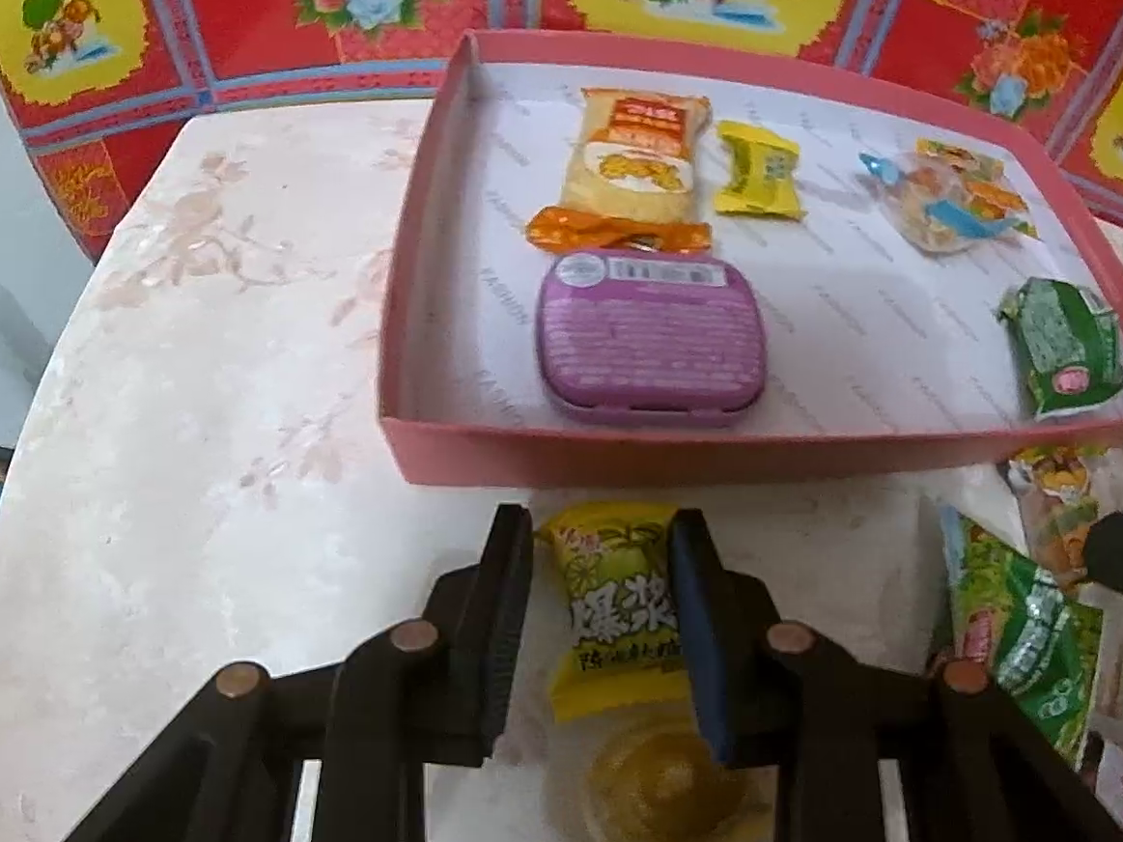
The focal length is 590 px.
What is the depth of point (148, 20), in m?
0.168
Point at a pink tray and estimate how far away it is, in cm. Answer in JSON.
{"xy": [888, 350], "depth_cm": 17.5}
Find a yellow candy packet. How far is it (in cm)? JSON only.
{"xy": [604, 547], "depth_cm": 11.4}
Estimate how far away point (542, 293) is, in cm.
15.2
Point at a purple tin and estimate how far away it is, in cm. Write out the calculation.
Pixel: (642, 337)
Edge pixels: (537, 334), (764, 341)
Apparent span = √((764 - 537)² + (341 - 334)²) = 227 px
Physical span ≈ 5.8 cm
Depth = focal length · physical span / apparent span = 590 · 5.8 / 227 = 15.1 cm
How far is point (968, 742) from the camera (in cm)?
5.3
